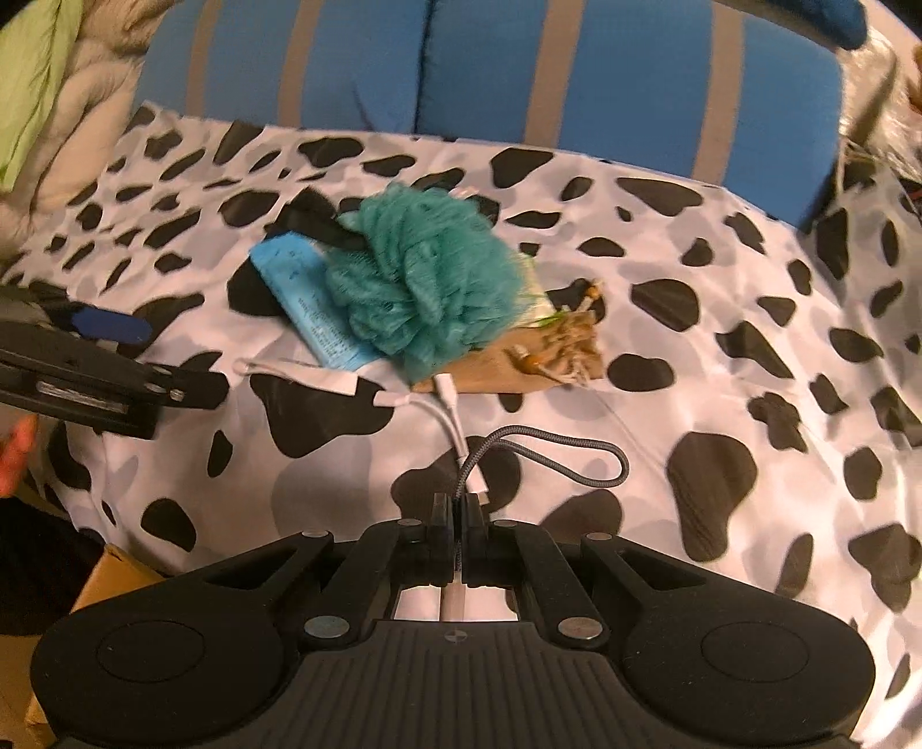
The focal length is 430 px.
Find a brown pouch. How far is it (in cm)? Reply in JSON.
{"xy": [562, 344], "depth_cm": 29.7}
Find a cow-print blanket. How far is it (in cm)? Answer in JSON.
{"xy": [760, 388], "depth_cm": 28.3}
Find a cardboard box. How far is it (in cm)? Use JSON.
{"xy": [116, 573], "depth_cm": 18.9}
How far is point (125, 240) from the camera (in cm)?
41.3
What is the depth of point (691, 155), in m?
0.416
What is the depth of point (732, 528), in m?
0.213
